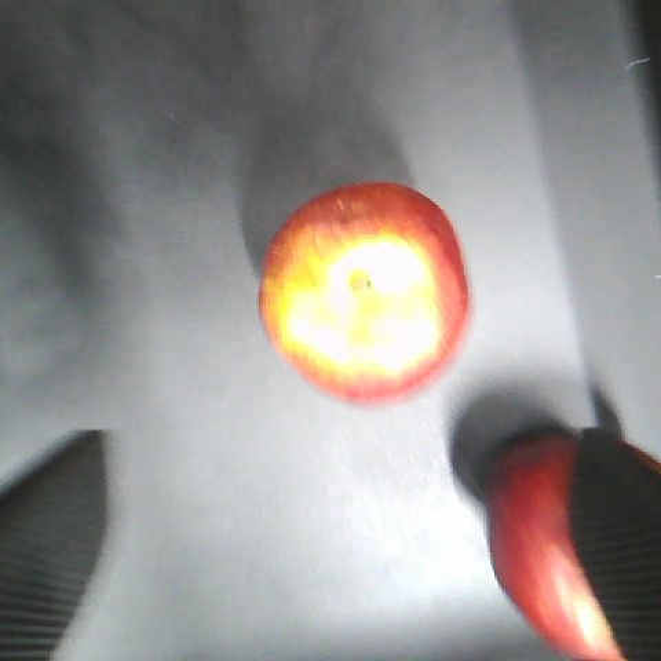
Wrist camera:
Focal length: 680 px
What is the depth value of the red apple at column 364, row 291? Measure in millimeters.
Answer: 197
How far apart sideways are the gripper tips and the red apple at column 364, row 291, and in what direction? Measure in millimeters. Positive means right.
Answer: 4
